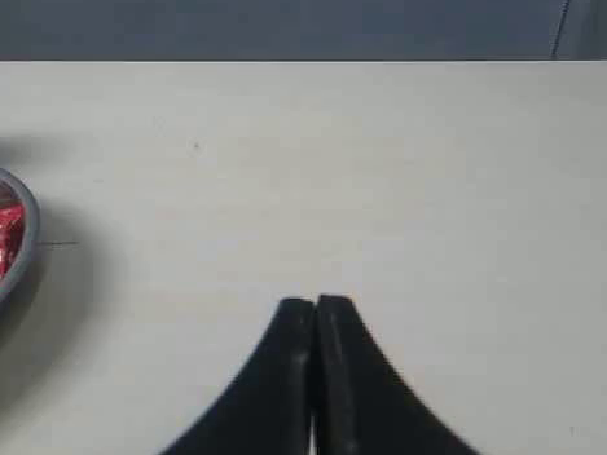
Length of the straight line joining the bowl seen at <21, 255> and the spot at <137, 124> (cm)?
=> 22.0
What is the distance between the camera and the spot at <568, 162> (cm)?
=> 51.1
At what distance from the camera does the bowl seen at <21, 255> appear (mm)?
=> 363
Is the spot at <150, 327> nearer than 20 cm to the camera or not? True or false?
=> false
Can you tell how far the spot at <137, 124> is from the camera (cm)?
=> 55.6
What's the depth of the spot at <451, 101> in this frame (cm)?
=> 59.5
